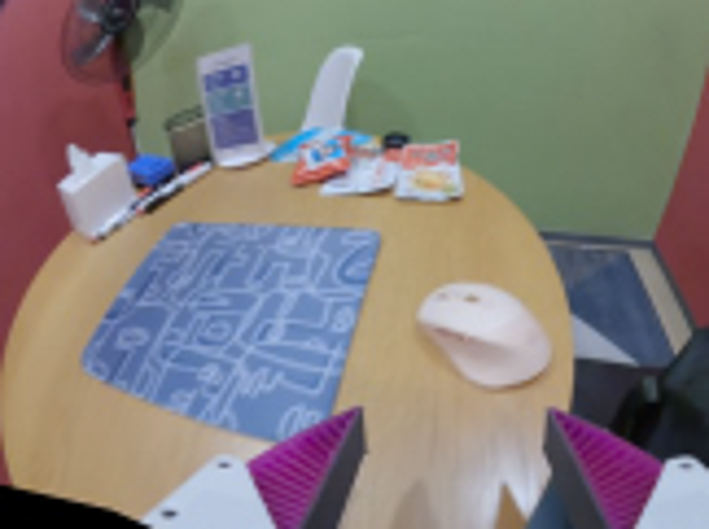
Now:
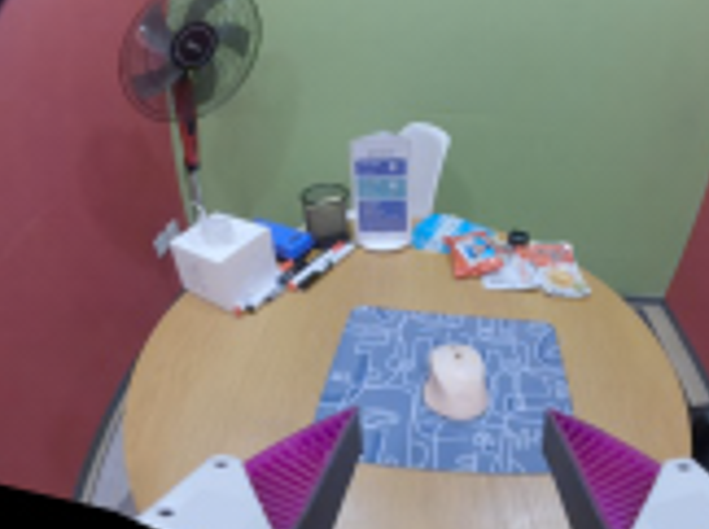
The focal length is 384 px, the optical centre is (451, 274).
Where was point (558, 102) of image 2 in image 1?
[506, 16]
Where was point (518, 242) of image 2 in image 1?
[393, 146]
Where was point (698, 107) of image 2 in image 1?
[677, 22]
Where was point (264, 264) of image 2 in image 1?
[118, 192]
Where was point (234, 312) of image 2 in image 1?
[91, 241]
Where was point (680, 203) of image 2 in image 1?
[665, 131]
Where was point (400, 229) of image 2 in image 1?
[252, 141]
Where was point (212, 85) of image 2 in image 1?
[140, 42]
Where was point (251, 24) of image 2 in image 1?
out of view
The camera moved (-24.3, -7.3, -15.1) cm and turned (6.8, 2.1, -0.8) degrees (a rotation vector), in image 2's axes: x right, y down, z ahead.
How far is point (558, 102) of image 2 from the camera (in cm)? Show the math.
Match in image 1: (506, 16)
Lens distortion: too large to triangulate
Depth: about 128.0 cm
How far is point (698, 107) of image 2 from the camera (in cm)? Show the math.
Match in image 1: (677, 22)
Lens distortion: too large to triangulate
Depth: about 124.1 cm
